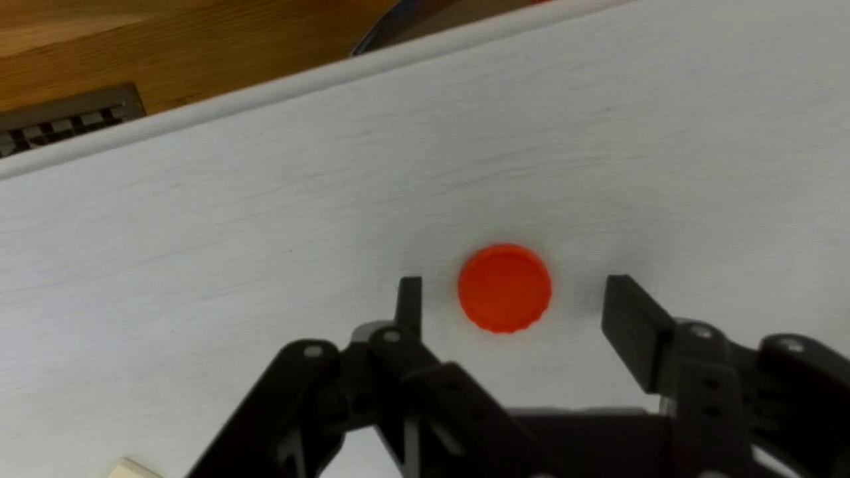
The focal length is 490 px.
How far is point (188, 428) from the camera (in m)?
0.196
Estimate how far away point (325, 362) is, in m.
0.112
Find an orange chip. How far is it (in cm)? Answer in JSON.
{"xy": [504, 288], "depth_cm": 17.1}
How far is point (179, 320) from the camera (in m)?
0.181
